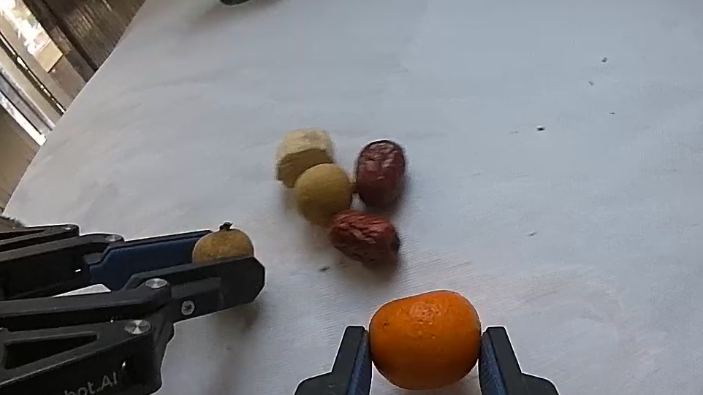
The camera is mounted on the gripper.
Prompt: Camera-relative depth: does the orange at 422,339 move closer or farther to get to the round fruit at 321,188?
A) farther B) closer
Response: A) farther

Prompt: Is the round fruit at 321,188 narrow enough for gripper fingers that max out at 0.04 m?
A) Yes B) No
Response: A) Yes

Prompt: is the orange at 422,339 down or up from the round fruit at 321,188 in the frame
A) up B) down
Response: B) down

